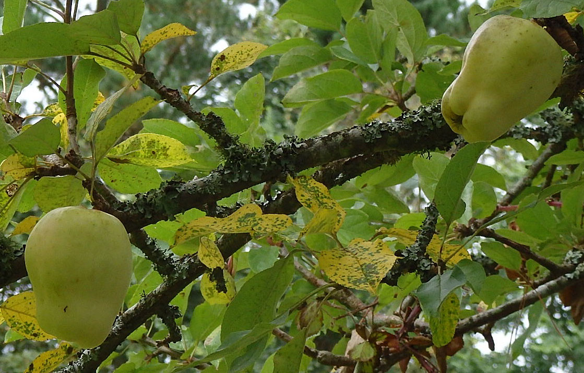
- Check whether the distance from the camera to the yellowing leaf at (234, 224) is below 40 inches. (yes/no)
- Yes
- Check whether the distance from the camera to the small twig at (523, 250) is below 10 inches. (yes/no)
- No
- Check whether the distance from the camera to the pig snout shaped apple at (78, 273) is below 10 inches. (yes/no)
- No
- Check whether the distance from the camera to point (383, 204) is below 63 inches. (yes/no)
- Yes
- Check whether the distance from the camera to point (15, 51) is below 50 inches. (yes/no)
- Yes
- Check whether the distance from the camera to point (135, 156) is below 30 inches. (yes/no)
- Yes
